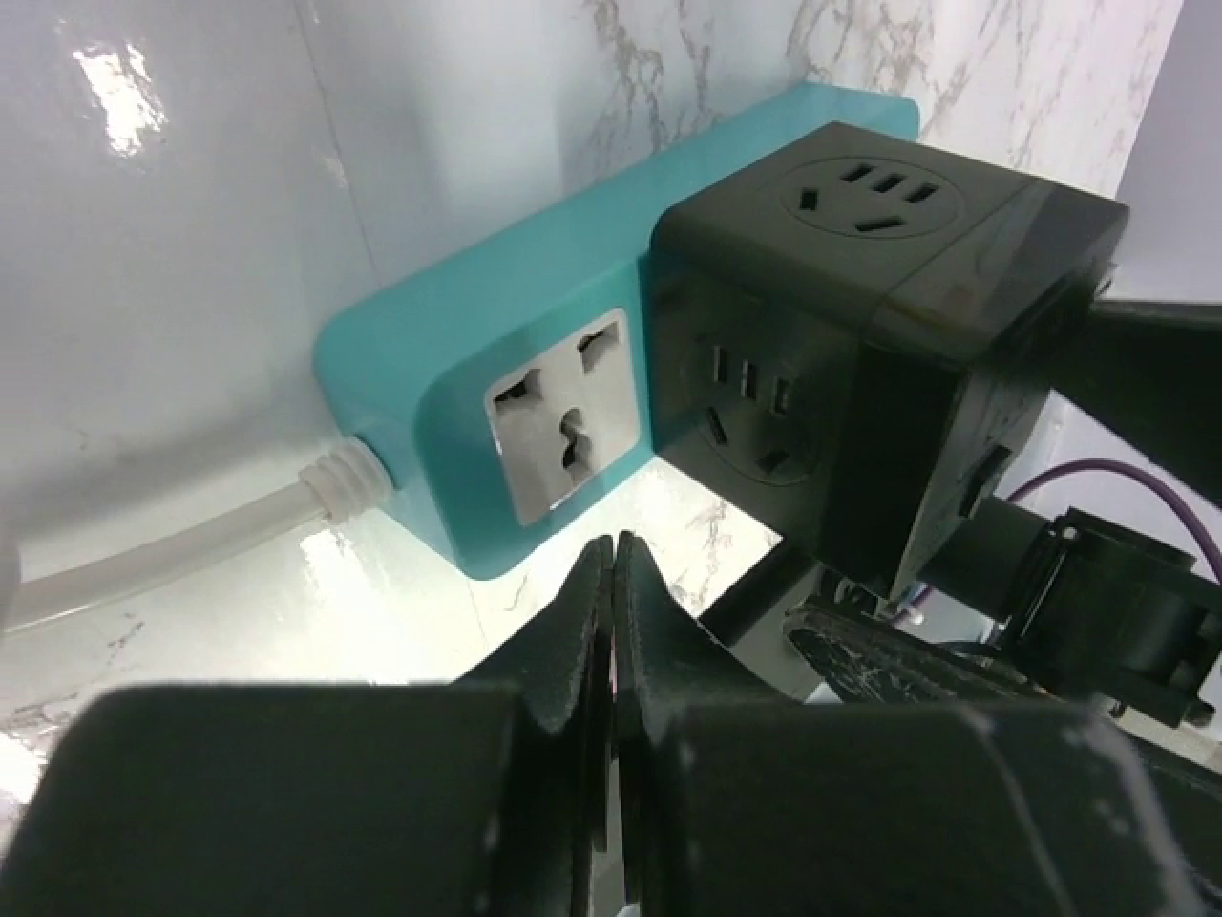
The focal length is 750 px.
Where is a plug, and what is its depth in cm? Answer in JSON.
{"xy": [867, 297], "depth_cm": 10.7}
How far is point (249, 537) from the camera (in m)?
0.125
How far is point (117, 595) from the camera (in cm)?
11.4
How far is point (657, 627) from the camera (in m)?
0.097
